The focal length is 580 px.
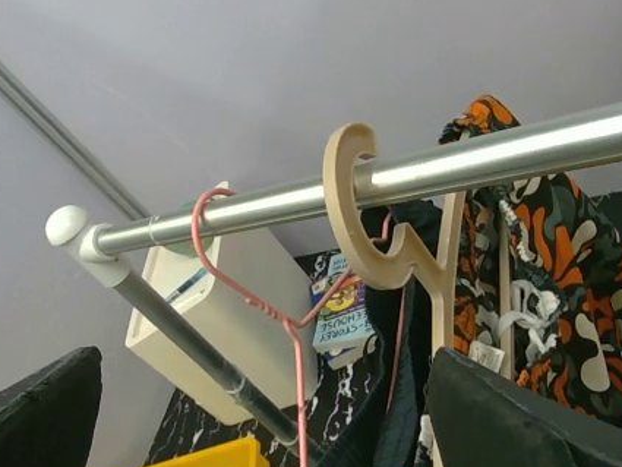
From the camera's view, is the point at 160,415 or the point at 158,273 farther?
the point at 160,415

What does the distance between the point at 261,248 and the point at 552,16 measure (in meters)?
0.517

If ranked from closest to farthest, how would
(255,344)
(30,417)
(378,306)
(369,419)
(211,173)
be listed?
(30,417) < (369,419) < (378,306) < (255,344) < (211,173)

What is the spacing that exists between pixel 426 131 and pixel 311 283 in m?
0.358

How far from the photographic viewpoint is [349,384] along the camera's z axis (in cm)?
89.6

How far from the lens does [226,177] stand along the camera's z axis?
3.462 ft

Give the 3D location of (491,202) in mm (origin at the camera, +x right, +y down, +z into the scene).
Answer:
(133, -22, 440)

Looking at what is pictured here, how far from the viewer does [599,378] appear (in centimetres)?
48.5

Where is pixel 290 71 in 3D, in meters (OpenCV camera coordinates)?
(-0.031, -0.235, 0.855)

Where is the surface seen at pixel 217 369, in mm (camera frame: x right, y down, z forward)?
(-79, 114, 470)

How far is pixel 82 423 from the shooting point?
128 mm

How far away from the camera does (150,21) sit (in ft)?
2.766

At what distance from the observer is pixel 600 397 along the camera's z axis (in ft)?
1.584

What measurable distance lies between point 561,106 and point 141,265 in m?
0.817

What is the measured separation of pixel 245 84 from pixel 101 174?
39.6 centimetres

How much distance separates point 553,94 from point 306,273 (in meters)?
0.542

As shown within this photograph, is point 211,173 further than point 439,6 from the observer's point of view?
Yes

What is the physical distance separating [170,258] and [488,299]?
0.653 metres

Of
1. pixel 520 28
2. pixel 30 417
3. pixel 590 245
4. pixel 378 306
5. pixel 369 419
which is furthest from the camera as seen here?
pixel 520 28

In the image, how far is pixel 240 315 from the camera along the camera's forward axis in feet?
2.634

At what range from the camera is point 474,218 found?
16.25 inches

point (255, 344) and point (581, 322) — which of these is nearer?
point (581, 322)

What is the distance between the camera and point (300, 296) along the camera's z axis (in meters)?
1.009
